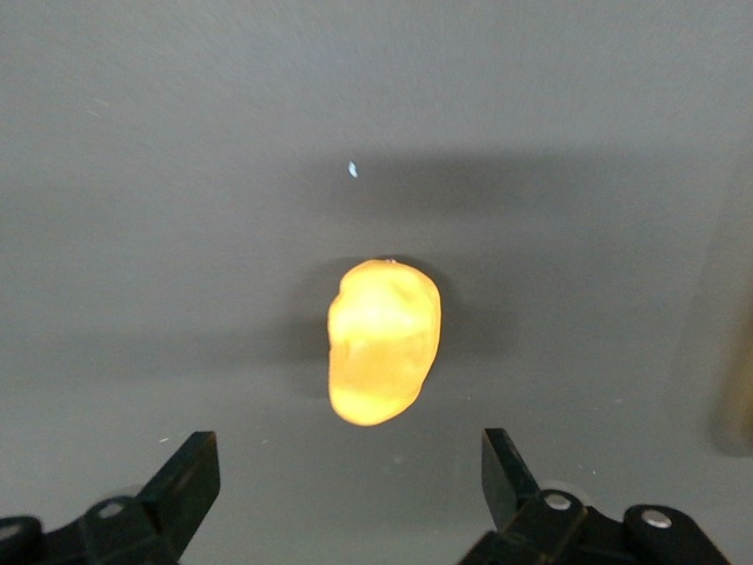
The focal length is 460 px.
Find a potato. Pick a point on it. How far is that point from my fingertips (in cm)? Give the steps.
Where the fingertips would meet: at (351, 460), depth ≈ 16.4 cm
Potato: at (384, 341), depth ≈ 22.0 cm
Ahead = object depth - fingertip depth = 22.0 - 16.4 = 5.6 cm
Right of the fingertips ≈ 1.2 cm
Down from the fingertips ≈ -3.6 cm
Distance = √(ahead² + right² + down²) = √(5.6² + 1.2² + (-3.6)²) = 6.8 cm
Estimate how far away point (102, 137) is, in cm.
22.5
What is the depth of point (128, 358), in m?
0.276
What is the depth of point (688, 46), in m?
0.222
